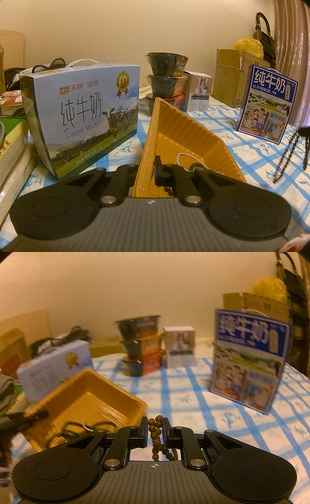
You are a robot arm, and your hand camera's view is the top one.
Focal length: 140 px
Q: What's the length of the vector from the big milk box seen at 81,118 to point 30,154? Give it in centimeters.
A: Best guess: 17.0 cm.
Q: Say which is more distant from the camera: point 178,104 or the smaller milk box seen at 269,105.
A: Point 178,104, by depth.
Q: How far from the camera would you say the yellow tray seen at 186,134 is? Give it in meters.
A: I'd say 0.337 m.
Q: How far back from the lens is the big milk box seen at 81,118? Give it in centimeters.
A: Somewhere near 24.1 cm.
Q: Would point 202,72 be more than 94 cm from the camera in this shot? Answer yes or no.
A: Yes.
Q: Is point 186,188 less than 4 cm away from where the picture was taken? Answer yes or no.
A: No.
